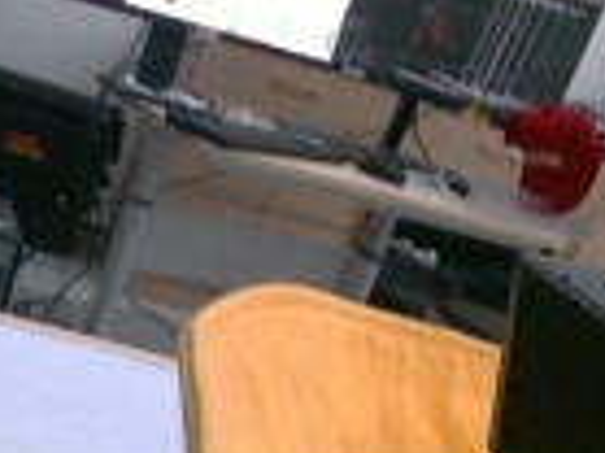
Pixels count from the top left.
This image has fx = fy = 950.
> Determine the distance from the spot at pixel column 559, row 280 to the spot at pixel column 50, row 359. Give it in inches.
15in.
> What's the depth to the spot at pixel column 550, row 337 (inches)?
4in.
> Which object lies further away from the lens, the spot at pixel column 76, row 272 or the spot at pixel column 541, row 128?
The spot at pixel column 76, row 272.
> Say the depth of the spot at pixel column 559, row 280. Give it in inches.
4in.
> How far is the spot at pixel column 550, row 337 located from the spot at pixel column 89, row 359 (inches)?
15in.
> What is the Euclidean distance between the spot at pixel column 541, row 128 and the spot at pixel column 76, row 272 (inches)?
58in.
